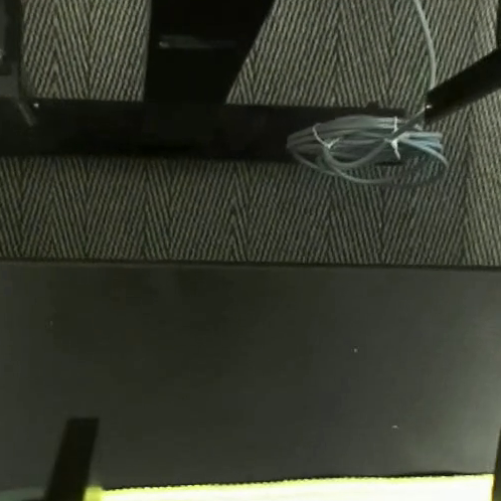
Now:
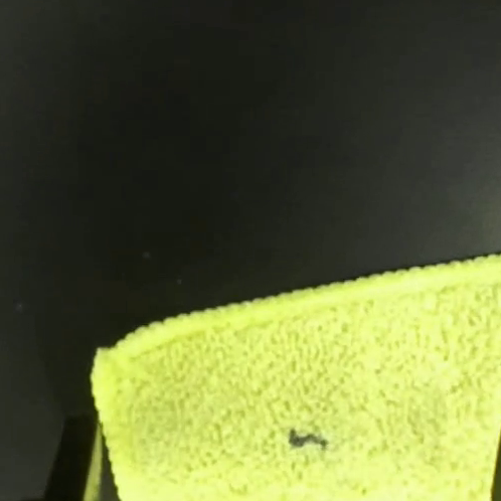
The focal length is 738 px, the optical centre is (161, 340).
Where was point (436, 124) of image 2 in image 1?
[165, 405]
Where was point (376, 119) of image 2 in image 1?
[134, 400]
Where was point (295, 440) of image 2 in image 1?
out of view
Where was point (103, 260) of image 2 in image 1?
out of view
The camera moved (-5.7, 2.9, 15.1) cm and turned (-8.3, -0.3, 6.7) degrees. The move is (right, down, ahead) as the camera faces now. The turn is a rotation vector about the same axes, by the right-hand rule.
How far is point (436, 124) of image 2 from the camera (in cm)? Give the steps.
In image 1: (165, 405)
Lens distortion: small
Without the rotation = (165, 405) rotated by (8.3, 0.3, -6.7) degrees = (170, 297)
Parallax in x = 170 - 436 = -266 px
Pixels from centre = 170 - 161 = 9 px
Depth = (focal length * move right - pixels from centre * move ahead) / parallax = (738 * (-5.7) - 9 * 15.1) / (-266) = (-4206.6 - 135.9) / (-266) = -4342.5 / (-266) = 16.3 cm
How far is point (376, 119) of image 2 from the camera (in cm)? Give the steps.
In image 1: (134, 400)
Lens distortion: small
Without the rotation = (134, 400) rotated by (8.3, 0.3, -6.7) degrees = (139, 296)
Parallax in x = 139 - 376 = -237 px
Pixels from centre = 139 - 161 = -22 px
Depth = (focal length * move right - pixels from centre * move ahead) / parallax = (738 * (-5.7) - (-22) * 15.1) / (-237) = (-4206.6 - (-332.2)) / (-237) = -3874.4 / (-237) = 16.3 cm
